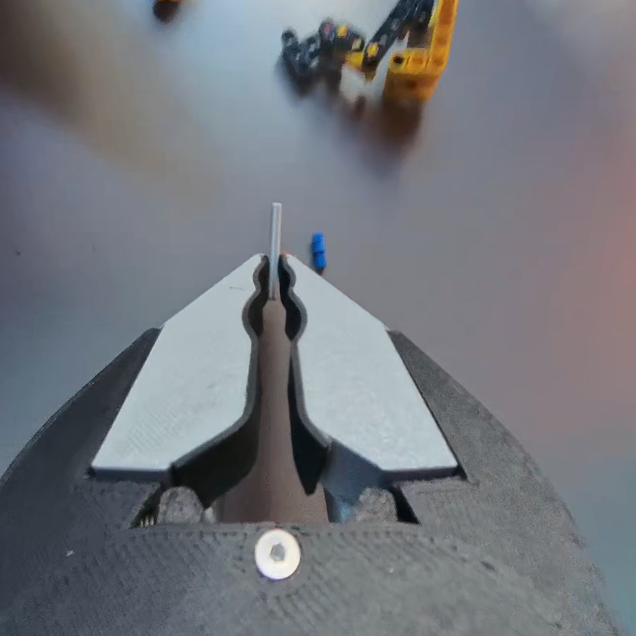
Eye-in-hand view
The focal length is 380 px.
### I'd like to know the distance between the surface at (x=626, y=623) and the surface at (x=149, y=409).
A: 0.161 m B: 0.362 m C: 0.543 m D: 0.242 m
D: 0.242 m

### I'd like to know the distance between the surface at (x=213, y=450) and the surface at (x=167, y=129).
A: 0.101 m B: 0.045 m C: 0.150 m D: 0.068 m
C: 0.150 m

### I'd like to know the distance between the surface at (x=449, y=17) and the surface at (x=17, y=447).
A: 0.243 m B: 0.358 m
A: 0.243 m

